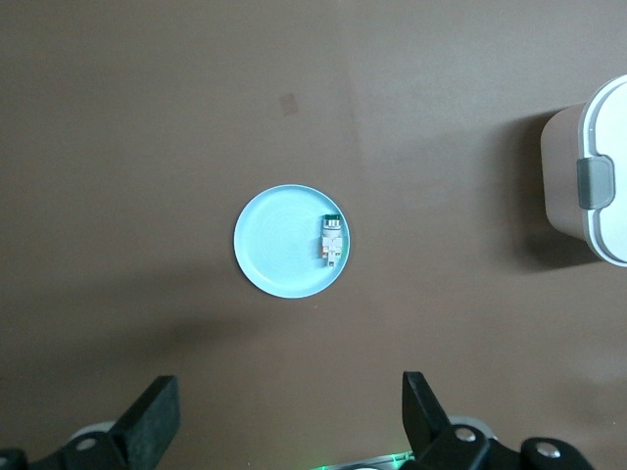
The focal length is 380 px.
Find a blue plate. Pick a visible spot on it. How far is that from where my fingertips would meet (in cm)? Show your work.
Where the fingertips would meet: at (292, 382), depth ≈ 16.4 cm
Blue plate: at (279, 224), depth ≈ 61.6 cm
Ahead = object depth − fingertip depth = 61.6 − 16.4 = 45.2 cm
Right of the fingertips ≈ -5.0 cm
Down from the fingertips ≈ -8.5 cm
Total distance = √(ahead² + right² + down²) = √(45.2² + (-5.0)² + (-8.5)²) = 46.3 cm
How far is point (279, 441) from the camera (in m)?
0.69
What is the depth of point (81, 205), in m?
0.61
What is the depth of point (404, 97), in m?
0.59
